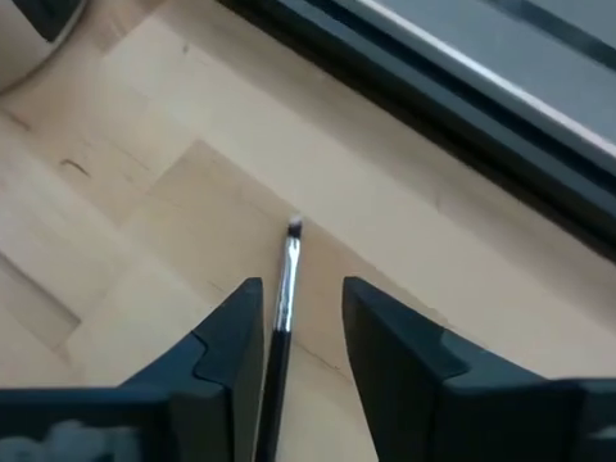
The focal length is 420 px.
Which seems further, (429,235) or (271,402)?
(429,235)

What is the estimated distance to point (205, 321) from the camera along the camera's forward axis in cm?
7.8

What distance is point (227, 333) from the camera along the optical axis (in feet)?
0.24

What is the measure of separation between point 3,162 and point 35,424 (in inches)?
5.86

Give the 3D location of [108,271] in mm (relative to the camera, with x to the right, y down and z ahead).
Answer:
(-68, 14, 136)

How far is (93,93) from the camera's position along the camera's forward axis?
154 millimetres

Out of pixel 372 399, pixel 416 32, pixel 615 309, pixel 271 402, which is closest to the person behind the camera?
pixel 372 399

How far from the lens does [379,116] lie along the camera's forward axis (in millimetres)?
162

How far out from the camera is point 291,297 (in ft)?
0.45

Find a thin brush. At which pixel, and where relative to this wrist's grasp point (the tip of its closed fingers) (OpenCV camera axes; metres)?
(281, 321), offset (-0.009, 0.012, 0.026)

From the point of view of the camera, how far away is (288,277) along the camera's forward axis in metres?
0.14

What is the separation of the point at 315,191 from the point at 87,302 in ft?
0.28

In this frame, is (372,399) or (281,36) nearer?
(372,399)

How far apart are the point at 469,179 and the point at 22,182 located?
16.3cm

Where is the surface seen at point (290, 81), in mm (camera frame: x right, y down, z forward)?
(-7, -59, 163)

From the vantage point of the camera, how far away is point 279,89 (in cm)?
16.2

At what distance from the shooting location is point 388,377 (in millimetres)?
79

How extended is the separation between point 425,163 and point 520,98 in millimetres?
38
